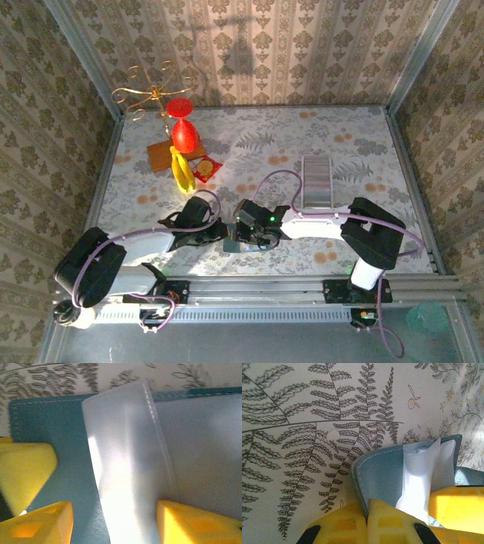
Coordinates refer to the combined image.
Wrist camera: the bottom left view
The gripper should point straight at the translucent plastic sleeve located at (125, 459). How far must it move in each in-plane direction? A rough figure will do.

Right by 1cm / up by 2cm

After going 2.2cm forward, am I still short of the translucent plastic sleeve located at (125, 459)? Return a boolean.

False

